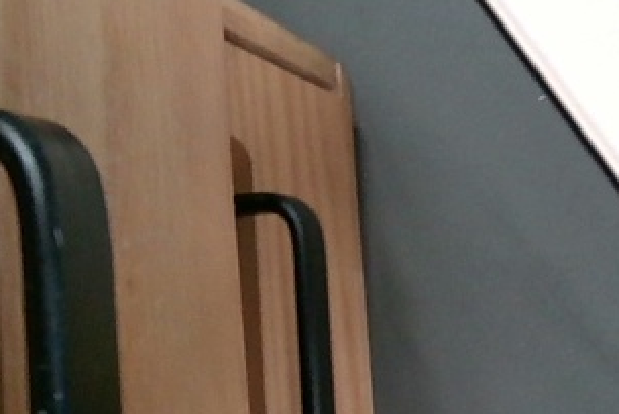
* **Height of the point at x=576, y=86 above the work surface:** 0.000 metres.
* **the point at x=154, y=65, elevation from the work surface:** 0.186 metres.
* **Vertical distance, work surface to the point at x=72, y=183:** 0.263 metres.
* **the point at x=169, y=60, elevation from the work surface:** 0.179 metres.
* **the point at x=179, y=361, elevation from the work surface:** 0.192 metres.
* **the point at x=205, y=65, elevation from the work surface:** 0.163 metres.
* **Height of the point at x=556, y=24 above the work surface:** 0.000 metres.
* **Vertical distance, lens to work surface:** 0.367 metres.
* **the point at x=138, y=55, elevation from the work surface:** 0.191 metres.
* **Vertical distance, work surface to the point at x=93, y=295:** 0.264 metres.
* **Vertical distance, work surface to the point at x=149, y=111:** 0.191 metres.
